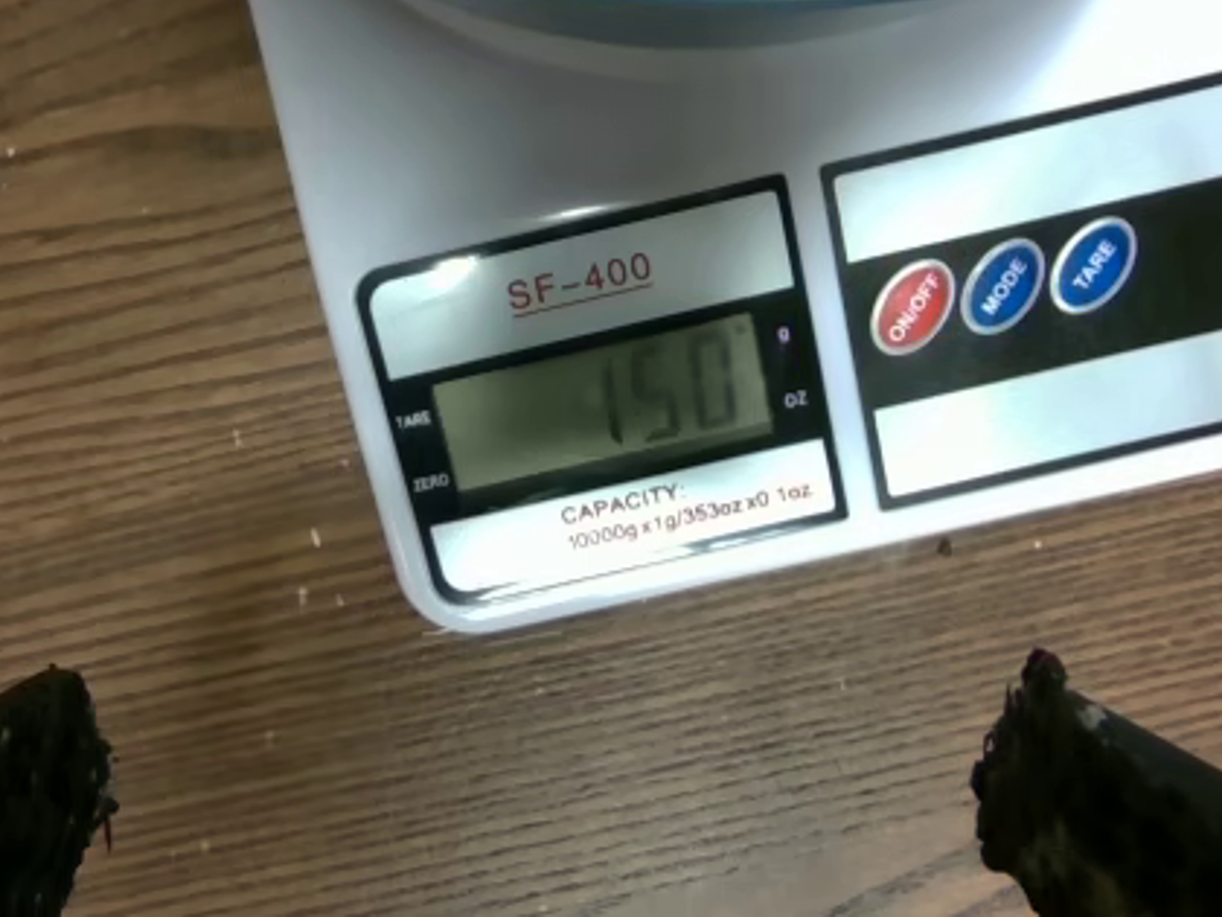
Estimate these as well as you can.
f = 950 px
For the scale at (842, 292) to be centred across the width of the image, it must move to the left.
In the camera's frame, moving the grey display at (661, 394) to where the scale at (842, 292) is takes 28 mm to the right, 16 mm up and 3 mm back.
